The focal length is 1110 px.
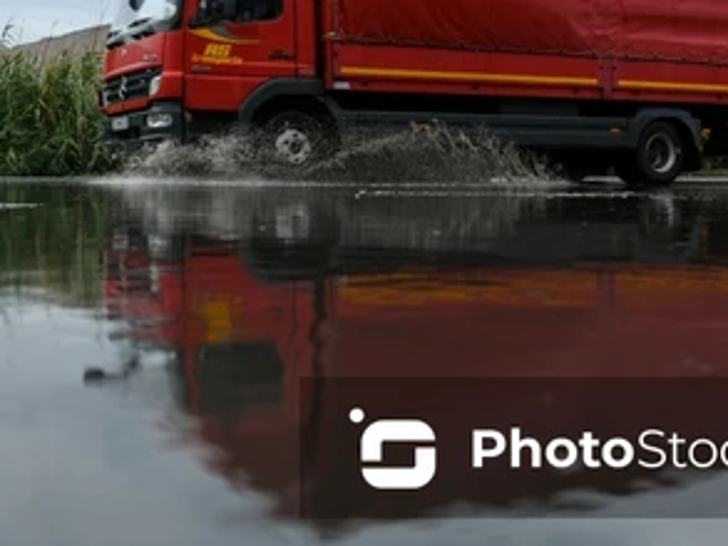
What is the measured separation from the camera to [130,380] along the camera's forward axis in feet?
6.03

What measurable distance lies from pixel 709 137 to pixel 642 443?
43.4 ft

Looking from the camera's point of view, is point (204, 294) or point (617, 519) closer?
point (617, 519)

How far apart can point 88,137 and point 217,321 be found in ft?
39.8

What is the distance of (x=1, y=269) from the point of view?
3.42m

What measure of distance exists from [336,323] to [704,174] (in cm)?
1730

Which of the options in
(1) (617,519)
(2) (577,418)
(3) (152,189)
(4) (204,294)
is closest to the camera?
(1) (617,519)

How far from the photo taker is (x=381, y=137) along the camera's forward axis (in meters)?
11.5

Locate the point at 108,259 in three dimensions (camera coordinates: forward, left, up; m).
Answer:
(3.76, 0.84, 0.05)

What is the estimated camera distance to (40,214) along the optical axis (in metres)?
6.10

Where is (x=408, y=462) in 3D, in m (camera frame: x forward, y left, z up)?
(1.36, -0.06, -0.23)

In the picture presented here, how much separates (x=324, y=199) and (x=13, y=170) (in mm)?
7039

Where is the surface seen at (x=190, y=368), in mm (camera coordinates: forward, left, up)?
(1921, 290, -158)

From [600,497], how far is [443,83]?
10.7 m

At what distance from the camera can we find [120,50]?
468 inches

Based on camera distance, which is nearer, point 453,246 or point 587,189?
point 453,246

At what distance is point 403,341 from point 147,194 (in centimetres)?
723

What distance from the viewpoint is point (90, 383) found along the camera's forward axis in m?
1.83

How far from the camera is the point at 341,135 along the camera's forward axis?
11333 millimetres

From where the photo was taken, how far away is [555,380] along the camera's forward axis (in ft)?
5.73

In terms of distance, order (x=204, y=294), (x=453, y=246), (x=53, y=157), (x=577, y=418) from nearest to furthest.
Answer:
(x=577, y=418) → (x=204, y=294) → (x=453, y=246) → (x=53, y=157)

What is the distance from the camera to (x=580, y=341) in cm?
209
